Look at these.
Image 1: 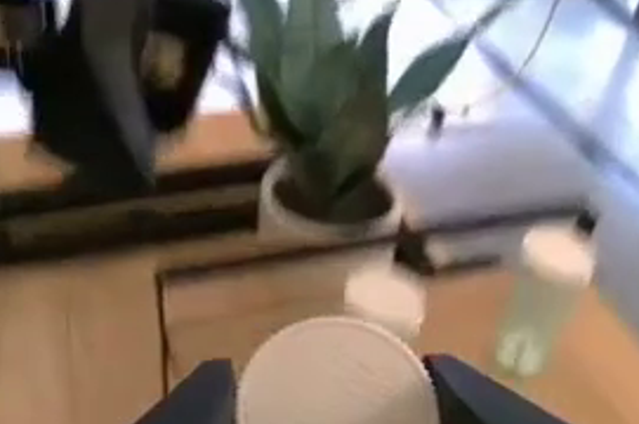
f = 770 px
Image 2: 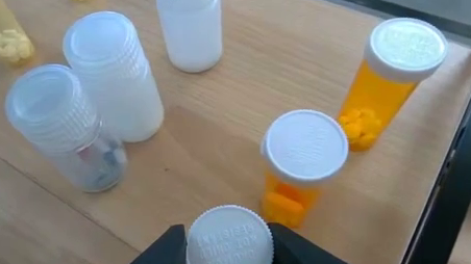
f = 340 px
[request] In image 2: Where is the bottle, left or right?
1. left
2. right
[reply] 1
